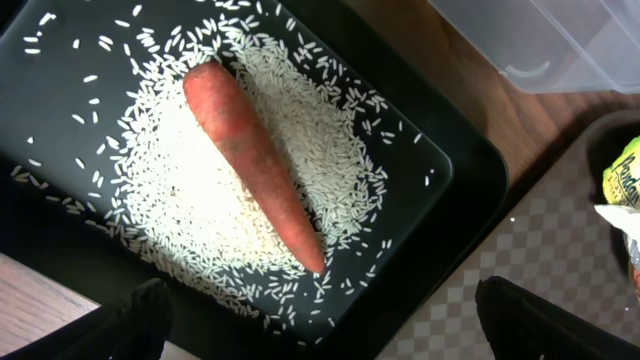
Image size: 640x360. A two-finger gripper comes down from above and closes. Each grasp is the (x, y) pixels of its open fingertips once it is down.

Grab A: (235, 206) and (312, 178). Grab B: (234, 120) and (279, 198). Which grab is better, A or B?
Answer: A

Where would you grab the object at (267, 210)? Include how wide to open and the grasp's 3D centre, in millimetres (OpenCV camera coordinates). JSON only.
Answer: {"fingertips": [[231, 196], [301, 155]], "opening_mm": 47, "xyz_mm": [-32, -3, 189]}

